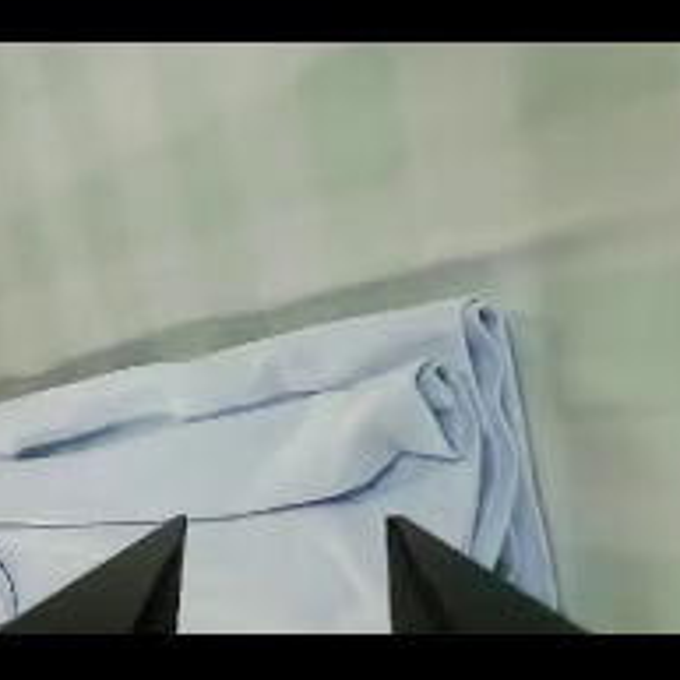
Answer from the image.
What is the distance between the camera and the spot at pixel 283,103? Somewhere near 278 mm.
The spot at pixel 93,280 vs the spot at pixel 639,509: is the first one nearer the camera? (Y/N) N
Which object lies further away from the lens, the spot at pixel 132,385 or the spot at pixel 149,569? The spot at pixel 132,385 lies farther out.
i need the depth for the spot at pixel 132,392 I'd say 370 mm.
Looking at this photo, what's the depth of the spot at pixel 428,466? I'd estimate 271 mm.
